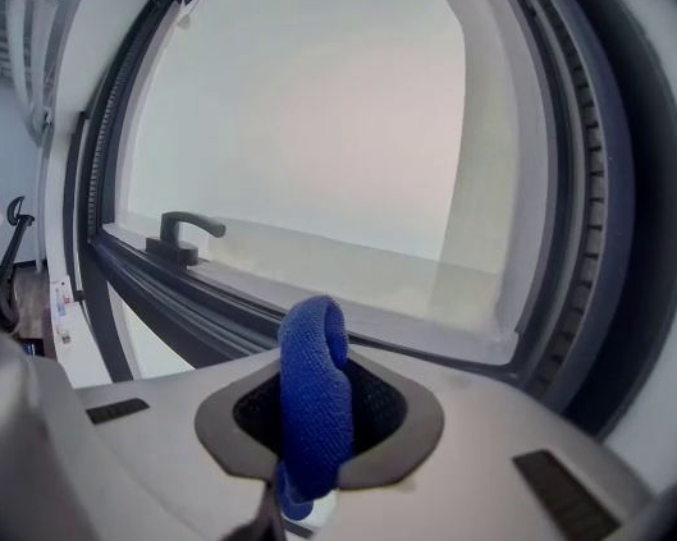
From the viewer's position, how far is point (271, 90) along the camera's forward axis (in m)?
0.151

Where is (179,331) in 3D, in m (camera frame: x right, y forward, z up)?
(-0.146, 0.144, -0.061)

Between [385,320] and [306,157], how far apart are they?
15.8 cm

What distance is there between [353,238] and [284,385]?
123 mm

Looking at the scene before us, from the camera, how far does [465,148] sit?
11.8 cm

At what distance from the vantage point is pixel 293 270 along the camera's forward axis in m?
0.187

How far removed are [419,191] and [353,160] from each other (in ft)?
0.195

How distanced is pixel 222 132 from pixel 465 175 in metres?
0.268

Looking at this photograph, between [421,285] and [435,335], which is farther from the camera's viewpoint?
[421,285]

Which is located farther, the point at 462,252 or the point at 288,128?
the point at 288,128

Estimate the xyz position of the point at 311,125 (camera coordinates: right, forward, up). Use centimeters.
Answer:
(-2.3, 15.0, 13.4)

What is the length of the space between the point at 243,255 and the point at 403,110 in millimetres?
214

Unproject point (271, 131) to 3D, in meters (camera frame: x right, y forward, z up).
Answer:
(-0.067, 0.162, 0.143)

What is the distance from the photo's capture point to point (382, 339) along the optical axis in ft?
0.428

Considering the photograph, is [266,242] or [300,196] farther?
[266,242]

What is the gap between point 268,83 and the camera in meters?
0.151

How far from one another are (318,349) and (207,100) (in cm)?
34.0

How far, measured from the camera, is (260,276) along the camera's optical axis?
201mm

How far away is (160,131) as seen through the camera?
0.724 ft

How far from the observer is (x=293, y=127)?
0.508ft

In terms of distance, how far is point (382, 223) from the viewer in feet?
0.501
